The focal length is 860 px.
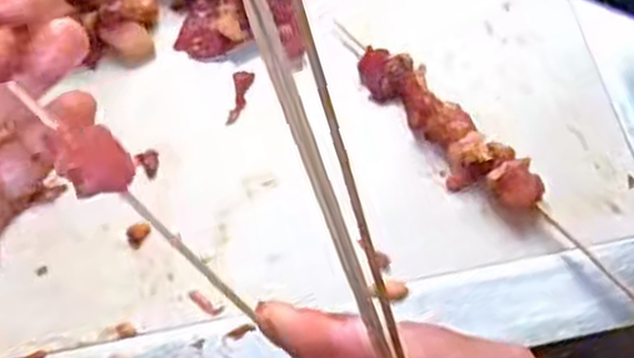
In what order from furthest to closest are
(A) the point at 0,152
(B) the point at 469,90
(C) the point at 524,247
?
(B) the point at 469,90 → (C) the point at 524,247 → (A) the point at 0,152

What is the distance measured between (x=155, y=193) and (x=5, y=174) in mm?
110

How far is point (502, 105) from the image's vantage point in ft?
1.303

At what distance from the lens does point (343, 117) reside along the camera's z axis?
40.5cm

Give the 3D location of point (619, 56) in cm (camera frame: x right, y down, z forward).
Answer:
(15.4, -6.1, 41.5)

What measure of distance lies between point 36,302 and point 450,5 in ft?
0.767

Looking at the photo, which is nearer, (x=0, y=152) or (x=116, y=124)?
(x=0, y=152)

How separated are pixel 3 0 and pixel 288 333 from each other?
0.443ft

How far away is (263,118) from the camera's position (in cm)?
40.7

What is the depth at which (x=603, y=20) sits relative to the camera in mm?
428

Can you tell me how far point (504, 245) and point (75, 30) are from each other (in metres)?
0.192

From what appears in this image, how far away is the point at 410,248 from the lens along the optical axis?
0.370m

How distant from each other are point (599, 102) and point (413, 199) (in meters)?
0.106

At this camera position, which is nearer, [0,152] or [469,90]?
[0,152]

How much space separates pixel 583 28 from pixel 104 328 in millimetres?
266

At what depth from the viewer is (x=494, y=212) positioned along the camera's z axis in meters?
0.370

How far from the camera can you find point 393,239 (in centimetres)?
37.3

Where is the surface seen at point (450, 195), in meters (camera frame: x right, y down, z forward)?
(0.060, 0.008, 0.379)

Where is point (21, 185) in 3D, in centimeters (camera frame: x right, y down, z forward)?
(-9.0, 0.1, 28.6)

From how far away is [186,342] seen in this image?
14.03 inches

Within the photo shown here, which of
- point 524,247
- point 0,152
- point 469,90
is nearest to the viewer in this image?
point 0,152

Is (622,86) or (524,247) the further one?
(622,86)

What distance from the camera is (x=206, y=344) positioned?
1.164 ft
